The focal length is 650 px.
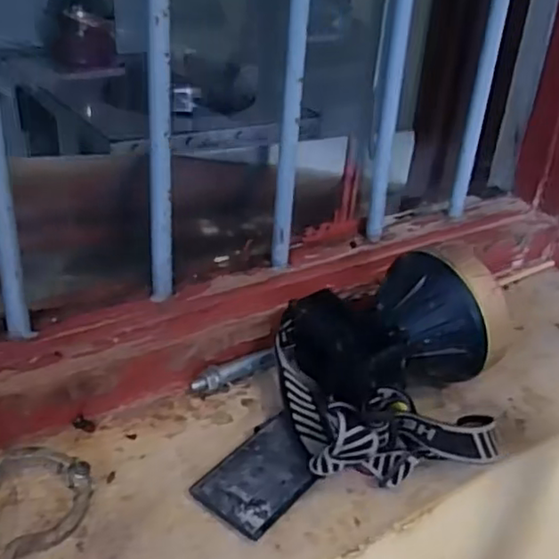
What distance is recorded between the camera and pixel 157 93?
0.401 metres

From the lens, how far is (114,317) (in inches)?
17.73

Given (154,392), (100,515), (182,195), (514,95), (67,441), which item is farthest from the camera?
(514,95)

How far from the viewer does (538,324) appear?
1.849 feet

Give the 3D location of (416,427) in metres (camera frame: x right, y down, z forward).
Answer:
(0.080, 0.087, 0.380)

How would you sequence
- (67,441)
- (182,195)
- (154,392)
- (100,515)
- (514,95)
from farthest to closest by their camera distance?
1. (514,95)
2. (182,195)
3. (154,392)
4. (67,441)
5. (100,515)

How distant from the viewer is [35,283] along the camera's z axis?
1.773ft

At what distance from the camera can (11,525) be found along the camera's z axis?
1.148 feet

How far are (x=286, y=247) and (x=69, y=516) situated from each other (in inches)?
10.04

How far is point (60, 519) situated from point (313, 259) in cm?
28.0

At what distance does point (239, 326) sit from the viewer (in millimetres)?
471

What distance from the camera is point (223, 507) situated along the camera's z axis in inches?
13.99

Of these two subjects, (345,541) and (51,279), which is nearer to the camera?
(345,541)

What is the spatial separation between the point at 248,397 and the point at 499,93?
1.440ft

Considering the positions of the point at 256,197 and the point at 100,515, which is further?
the point at 256,197

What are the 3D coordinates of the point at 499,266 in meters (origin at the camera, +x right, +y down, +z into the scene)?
(0.213, -0.012, 0.631)

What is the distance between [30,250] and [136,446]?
216 millimetres

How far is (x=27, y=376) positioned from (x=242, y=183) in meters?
0.241

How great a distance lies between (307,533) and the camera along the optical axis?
1.181 ft

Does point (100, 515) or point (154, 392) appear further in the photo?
point (154, 392)

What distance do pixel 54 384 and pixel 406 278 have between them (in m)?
0.242

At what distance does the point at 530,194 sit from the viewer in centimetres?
67.2

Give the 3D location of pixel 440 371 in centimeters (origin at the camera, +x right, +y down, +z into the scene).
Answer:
(11.0, 6.3, 44.4)
